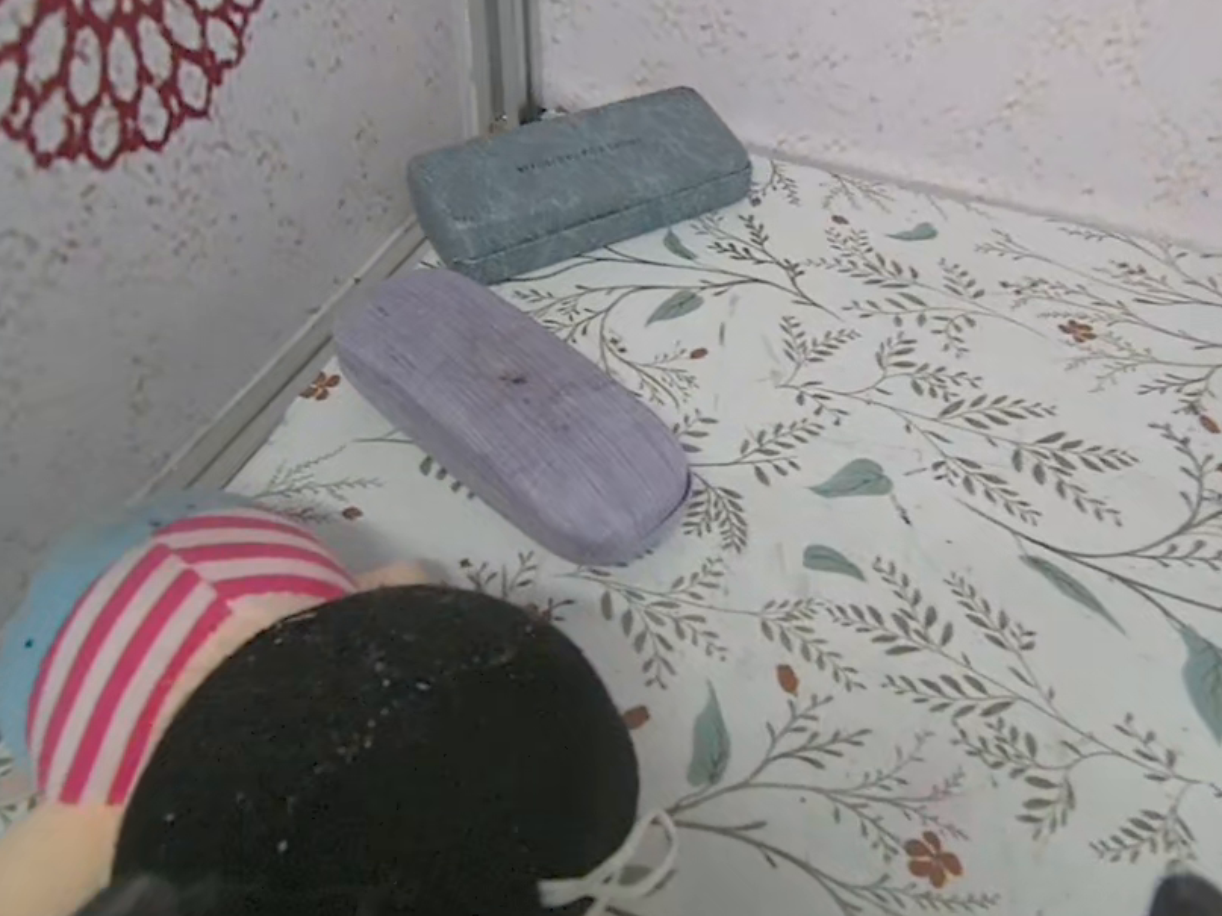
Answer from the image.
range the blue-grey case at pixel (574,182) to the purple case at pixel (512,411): 0.149 m
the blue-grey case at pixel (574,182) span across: 0.070 m
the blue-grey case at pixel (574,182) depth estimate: 0.473 m
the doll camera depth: 0.185 m
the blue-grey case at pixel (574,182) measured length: 0.159 m
